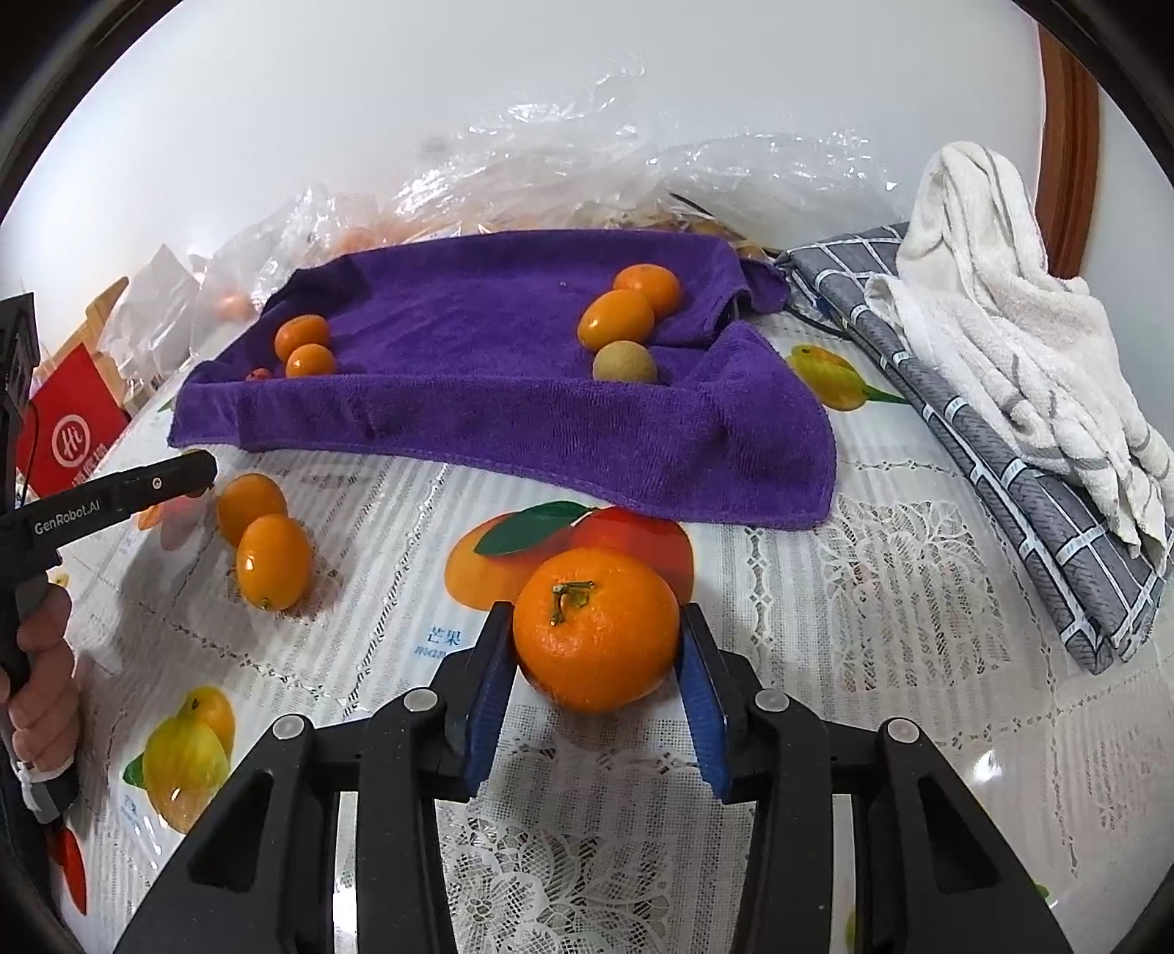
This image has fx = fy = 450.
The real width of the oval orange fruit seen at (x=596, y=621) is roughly 1.5 inches.
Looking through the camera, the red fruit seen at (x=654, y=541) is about 5.9 inches away.
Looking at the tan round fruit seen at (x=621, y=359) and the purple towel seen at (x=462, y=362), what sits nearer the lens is the tan round fruit.
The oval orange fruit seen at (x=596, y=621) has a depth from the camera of 3.8 inches.
